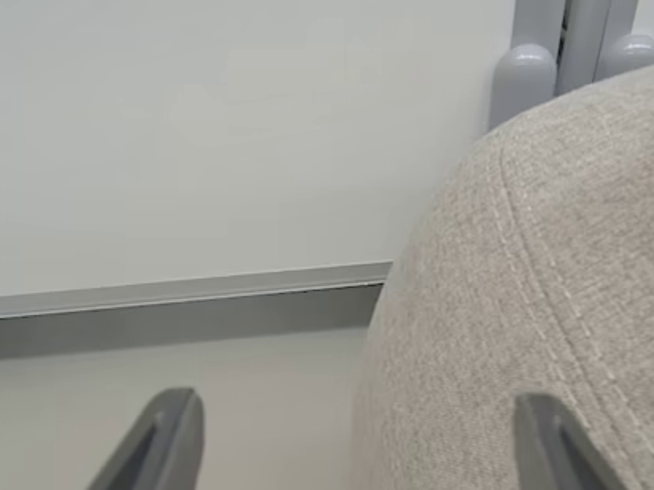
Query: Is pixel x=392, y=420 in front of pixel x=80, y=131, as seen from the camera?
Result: Yes
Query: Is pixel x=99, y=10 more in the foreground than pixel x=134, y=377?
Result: Yes
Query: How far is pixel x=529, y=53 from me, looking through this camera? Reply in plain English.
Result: About 52.8 cm from the camera.
